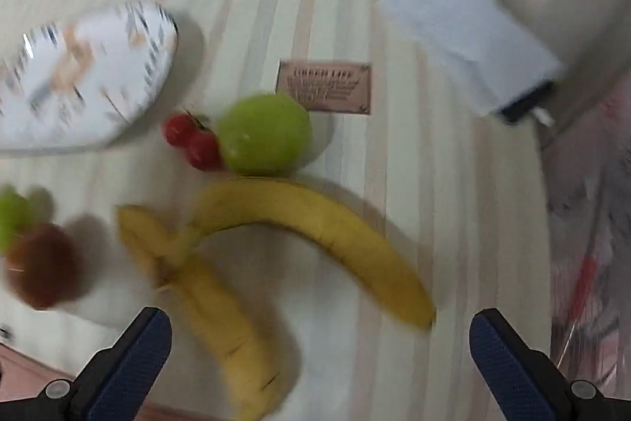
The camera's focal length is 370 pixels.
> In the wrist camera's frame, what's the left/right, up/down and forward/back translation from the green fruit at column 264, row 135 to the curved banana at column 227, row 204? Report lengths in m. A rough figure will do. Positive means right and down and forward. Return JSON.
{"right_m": -0.02, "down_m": 0.04, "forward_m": 0.00}
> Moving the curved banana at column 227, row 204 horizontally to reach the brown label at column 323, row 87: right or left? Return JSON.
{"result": "right"}
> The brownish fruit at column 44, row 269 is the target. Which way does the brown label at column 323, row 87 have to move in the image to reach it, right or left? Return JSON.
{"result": "left"}
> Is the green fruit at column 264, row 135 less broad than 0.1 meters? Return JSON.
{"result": true}
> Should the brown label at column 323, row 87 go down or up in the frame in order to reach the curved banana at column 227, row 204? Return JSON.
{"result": "down"}
